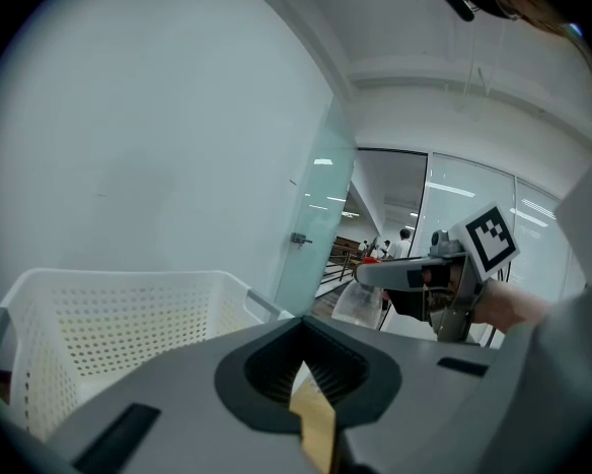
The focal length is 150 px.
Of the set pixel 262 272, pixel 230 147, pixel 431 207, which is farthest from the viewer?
pixel 431 207

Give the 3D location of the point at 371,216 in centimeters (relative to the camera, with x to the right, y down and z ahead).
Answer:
(192.2, -52.7, 364.3)

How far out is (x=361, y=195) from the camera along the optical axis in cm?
281.5

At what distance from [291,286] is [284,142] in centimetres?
114.5

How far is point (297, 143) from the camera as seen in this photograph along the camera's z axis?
41.96 inches

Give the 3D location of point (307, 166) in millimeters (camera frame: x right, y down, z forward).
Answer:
(96, -594, 1232)

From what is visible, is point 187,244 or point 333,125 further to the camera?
point 333,125

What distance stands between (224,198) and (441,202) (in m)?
1.983

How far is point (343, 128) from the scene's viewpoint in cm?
136.7

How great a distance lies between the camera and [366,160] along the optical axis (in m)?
2.413

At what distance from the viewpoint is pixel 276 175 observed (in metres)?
1.004

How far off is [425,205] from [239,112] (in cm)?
182.2

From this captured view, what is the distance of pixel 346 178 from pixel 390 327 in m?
1.819

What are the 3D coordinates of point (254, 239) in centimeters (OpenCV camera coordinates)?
(-27.6, 1.3, 101.1)

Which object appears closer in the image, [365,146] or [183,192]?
[183,192]

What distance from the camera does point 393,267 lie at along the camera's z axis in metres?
0.145

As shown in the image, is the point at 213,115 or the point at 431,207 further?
the point at 431,207

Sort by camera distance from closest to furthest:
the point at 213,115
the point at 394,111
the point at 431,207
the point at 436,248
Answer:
the point at 436,248, the point at 213,115, the point at 431,207, the point at 394,111

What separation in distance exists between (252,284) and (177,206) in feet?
2.428

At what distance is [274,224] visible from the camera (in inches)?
44.13

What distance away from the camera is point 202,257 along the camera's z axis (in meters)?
0.746

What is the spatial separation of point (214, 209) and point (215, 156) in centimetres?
26.4

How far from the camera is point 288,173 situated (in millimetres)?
1084
